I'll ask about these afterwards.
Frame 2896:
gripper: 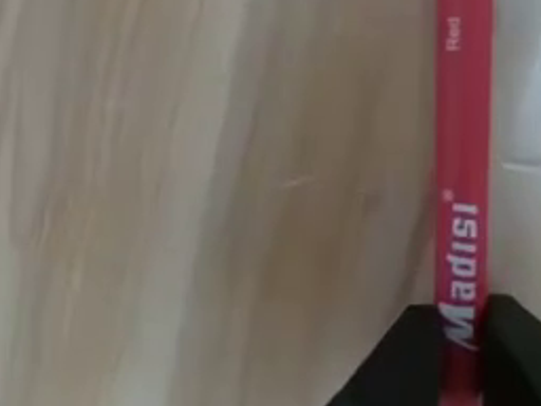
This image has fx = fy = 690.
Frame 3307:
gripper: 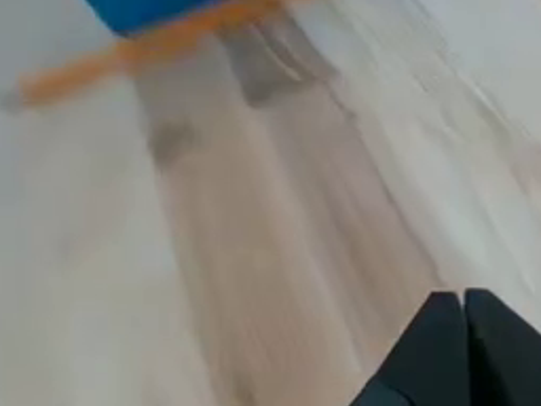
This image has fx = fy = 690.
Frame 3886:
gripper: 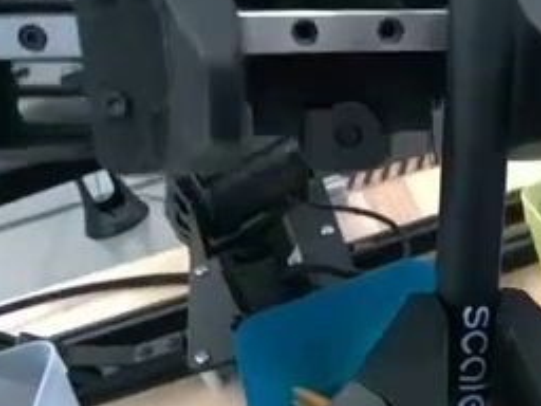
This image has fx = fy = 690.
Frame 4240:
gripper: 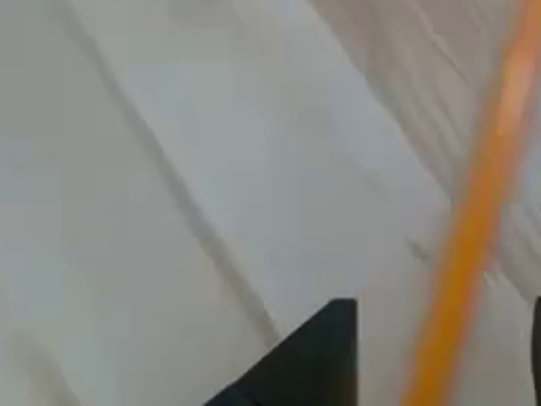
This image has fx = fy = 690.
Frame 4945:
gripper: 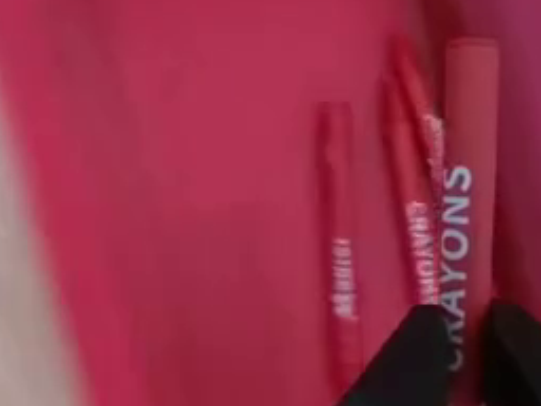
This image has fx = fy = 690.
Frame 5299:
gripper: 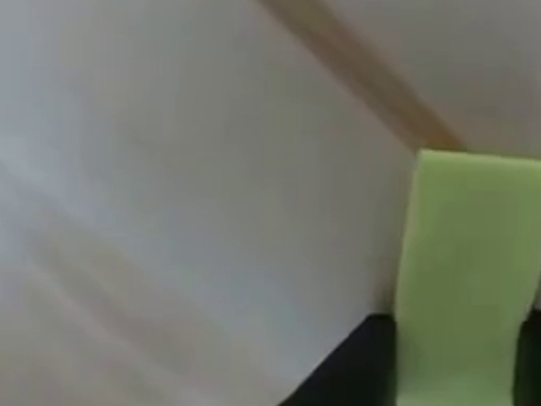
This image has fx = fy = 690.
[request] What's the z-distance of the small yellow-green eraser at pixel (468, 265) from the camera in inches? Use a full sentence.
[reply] The small yellow-green eraser at pixel (468, 265) sits 3.5 inches from the camera.
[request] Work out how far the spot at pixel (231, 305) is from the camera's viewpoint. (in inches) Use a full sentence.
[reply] The distance between the lens and the spot at pixel (231, 305) is 3.9 inches.
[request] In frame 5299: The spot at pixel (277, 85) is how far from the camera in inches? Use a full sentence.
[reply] The camera is separated from the spot at pixel (277, 85) by 3.3 inches.
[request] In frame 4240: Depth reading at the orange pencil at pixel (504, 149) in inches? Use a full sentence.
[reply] The distance between the lens and the orange pencil at pixel (504, 149) is 5.2 inches.
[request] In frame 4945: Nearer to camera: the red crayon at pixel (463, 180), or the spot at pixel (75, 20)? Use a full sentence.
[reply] Between the spot at pixel (75, 20) and the red crayon at pixel (463, 180), the nearer to the camera turns out to be the red crayon at pixel (463, 180).
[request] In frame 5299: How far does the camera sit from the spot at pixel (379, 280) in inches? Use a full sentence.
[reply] The spot at pixel (379, 280) has a depth from the camera of 3.7 inches.
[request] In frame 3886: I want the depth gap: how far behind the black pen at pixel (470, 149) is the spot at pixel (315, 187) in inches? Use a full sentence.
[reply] The depth of the spot at pixel (315, 187) exceeds that of the black pen at pixel (470, 149) by 16.3 inches.
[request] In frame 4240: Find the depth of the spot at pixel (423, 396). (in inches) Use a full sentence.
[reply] The spot at pixel (423, 396) sits 5.1 inches from the camera.
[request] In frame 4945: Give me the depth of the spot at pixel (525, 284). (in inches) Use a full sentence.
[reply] From where the picture was taken, the spot at pixel (525, 284) is about 7.8 inches away.
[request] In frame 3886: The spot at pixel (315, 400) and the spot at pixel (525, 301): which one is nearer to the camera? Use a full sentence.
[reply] From the camera's viewpoint, the closer of the spot at pixel (315, 400) and the spot at pixel (525, 301) is the spot at pixel (525, 301).
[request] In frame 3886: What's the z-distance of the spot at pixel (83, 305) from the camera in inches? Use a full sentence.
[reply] The depth of the spot at pixel (83, 305) is 23.5 inches.
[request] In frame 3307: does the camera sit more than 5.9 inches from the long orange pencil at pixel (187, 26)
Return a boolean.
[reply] True
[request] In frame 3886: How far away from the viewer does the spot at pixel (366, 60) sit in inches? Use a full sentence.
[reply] The spot at pixel (366, 60) lies at roughly 6.5 inches from the camera.
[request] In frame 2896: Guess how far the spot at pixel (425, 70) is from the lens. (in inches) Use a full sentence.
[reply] The spot at pixel (425, 70) is at a depth of 3.3 inches.
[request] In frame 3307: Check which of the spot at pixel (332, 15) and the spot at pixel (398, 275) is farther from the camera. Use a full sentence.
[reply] Comparing the spot at pixel (332, 15) with the spot at pixel (398, 275), the object at greater depth is the spot at pixel (332, 15).
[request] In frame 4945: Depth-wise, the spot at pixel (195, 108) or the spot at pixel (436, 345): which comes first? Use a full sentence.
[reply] Of the two, the spot at pixel (195, 108) and the spot at pixel (436, 345), the one nearest the camera is the spot at pixel (436, 345).
